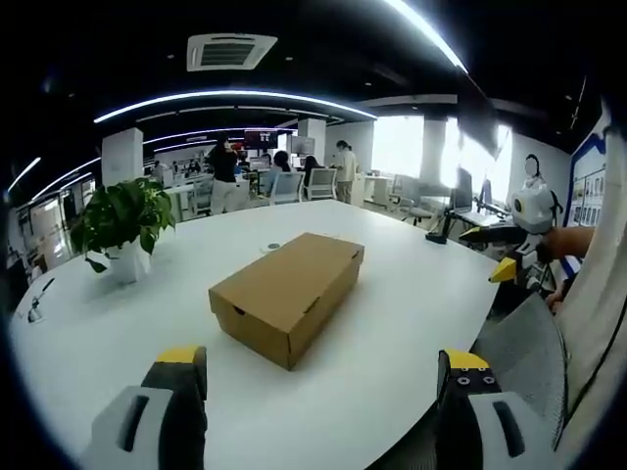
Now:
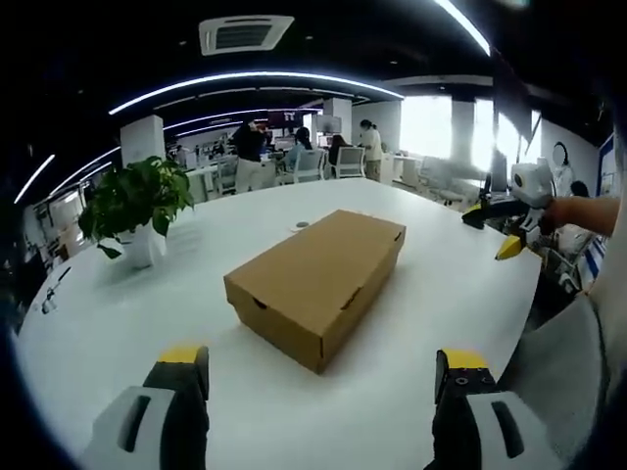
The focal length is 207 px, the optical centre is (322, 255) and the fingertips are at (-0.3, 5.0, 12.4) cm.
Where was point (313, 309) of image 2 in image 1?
[282, 313]
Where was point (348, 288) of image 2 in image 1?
[310, 297]
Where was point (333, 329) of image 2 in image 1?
[298, 329]
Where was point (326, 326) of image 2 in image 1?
[292, 326]
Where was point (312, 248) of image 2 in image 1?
[282, 266]
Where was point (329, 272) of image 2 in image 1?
[295, 285]
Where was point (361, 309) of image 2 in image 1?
[323, 316]
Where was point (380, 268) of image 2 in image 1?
[338, 282]
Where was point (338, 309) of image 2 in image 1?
[301, 313]
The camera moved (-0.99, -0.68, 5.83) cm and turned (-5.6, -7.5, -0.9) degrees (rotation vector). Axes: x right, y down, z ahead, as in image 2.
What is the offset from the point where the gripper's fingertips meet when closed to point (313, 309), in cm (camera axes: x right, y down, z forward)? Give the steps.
In image 1: (282, 313)
Lens distortion: small
Without the rotation = (282, 313) rotated by (5.6, 7.5, 0.9) degrees = (309, 291)
Parallax in y = 291 - 309 = -18 px
Pixels from centre = 291 - 255 = 36 px
Depth = (focal length · move down - pixels from centre · move ahead) / parallax = (207 · (-0.68) - 36 · 5.83) / (-18) = (-140.76 - 209.88) / (-18) = -350.64 / (-18) = 19.5 cm
Right of the camera = (x - centre x) · depth / focal length = (313 - 322) · 19.5 / 207 = -0.8 cm
Down from the camera = (y - centre y) · depth / focal length = (309 - 255) · 19.5 / 207 = 5.1 cm
Offset = (right, down, depth) - fingertips = (-0.8, 5.1, 19.5) - (-0.3, 5.0, 12.4) = (-0.5, 0.1, 7.1) cm
Between the fingers? no
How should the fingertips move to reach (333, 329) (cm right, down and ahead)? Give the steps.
In image 1: (298, 329)
Lens distortion: too large to triangulate
Depth by eye ≈ 19.7 cm
Right of the camera ≈ 1.1 cm
Down from the camera ≈ 7.4 cm
Offset = (right, down, depth) - fingertips = (1.1, 7.4, 19.7) - (-0.3, 5.0, 12.4) = (1.4, 2.4, 7.3) cm
Between the fingers? no
